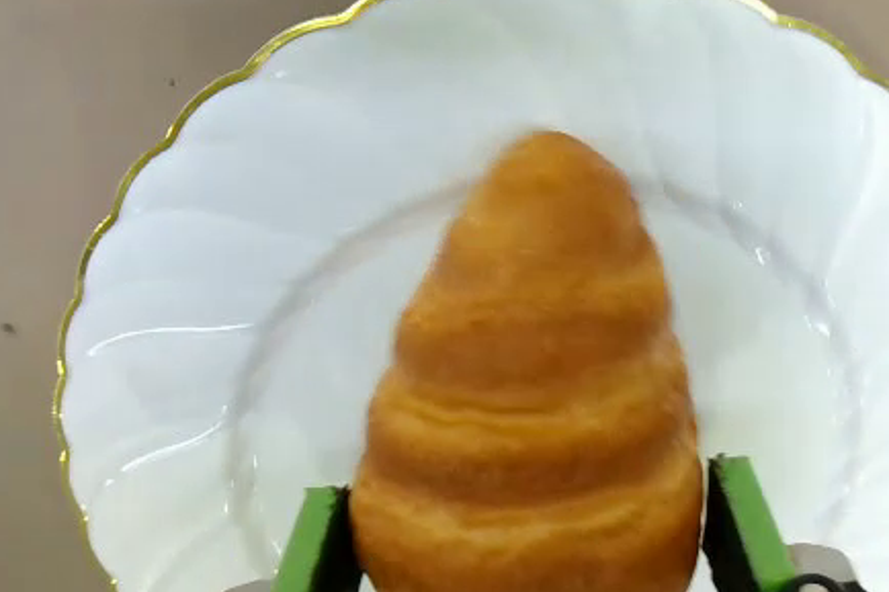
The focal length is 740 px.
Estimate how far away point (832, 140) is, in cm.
12.9
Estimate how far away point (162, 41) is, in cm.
13.5
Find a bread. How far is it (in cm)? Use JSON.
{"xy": [529, 490], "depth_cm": 11.9}
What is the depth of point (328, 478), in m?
0.16
